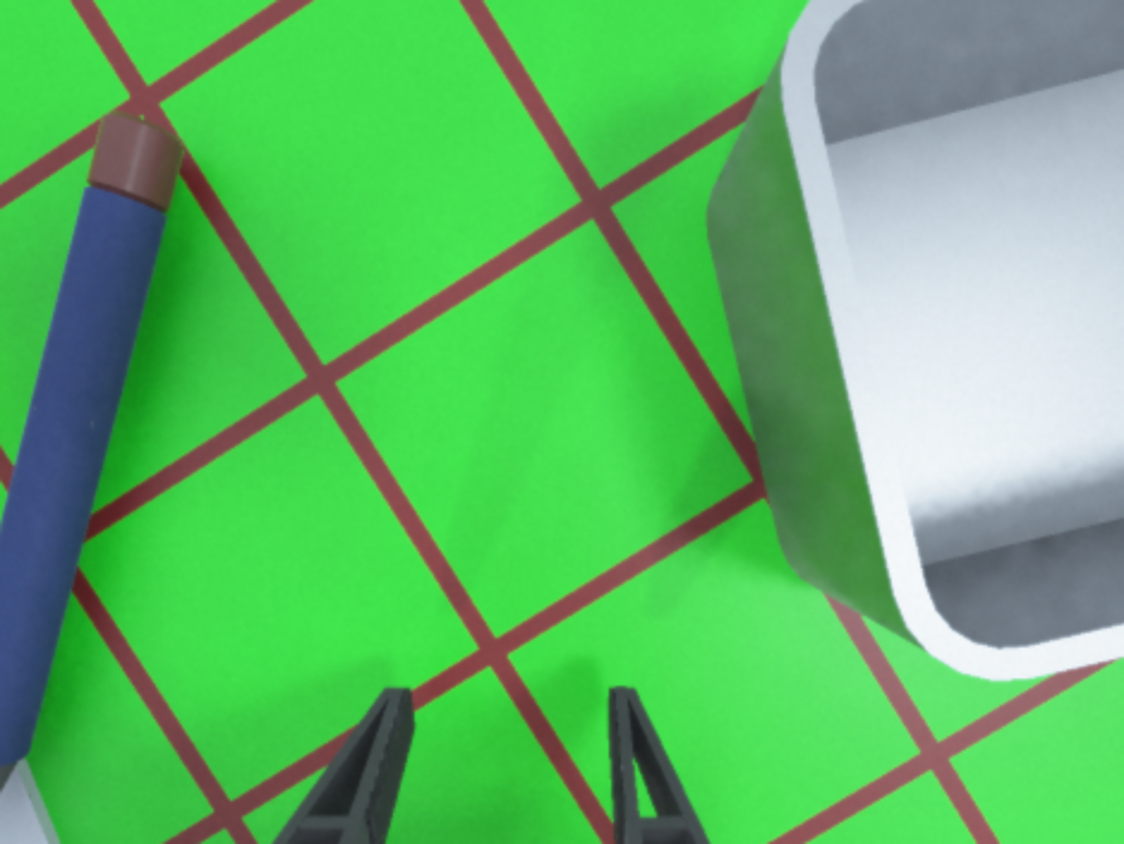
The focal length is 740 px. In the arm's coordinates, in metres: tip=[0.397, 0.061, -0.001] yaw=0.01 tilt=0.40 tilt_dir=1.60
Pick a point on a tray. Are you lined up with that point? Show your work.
Tray: at (1048, 286)
Going straight down, the gripper lands at: (516, 686)
Offset right in the picture ≈ 0.088 m
Offset up in the picture ≈ 0.067 m
Picture right, in the arm's axes = (cos(yaw), sin(yaw)) = (cos(0.01), sin(0.01)) = (1.000, 0.010)
Picture up, in the arm's axes = (-sin(yaw), cos(yaw)) = (-0.010, 1.000)
Move = offset right × picture right + offset up × picture up = 0.088 × (1.000, 0.010) + 0.067 × (-0.010, 1.000) = (0.087, 0.068) m
New position = tip + move = (0.397, 0.061) + (0.087, 0.068) = (0.484, 0.129) m
Length of the move = √(0.087² + 0.068²) = 0.110 m
Lined up (within 0.02 m)? 0.110 ≥ 0.02, so no
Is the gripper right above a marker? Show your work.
Marker: at (58, 461)
Going straight down, the gripper lands at: (516, 686)
Offset right in the picture ≈ -0.069 m
Offset up in the picture ≈ 0.040 m
Picture right, in the arm's axes = (cos(yaw), sin(yaw)) = (cos(0.01), sin(0.01)) = (1.000, 0.010)
Picture up, in the arm's axes = (-sin(yaw), cos(yaw)) = (-0.010, 1.000)
Move = offset right × picture right + offset up × picture up = -0.069 × (1.000, 0.010) + 0.040 × (-0.010, 1.000) = (-0.069, 0.039) m
New position = tip + move = (0.397, 0.061) + (-0.069, 0.039) = (0.328, 0.100) m
Length of the move = √((-0.069)² + 0.039²) = 0.079 m
Lined up (within 0.02 m)? 0.079 ≥ 0.02, so no
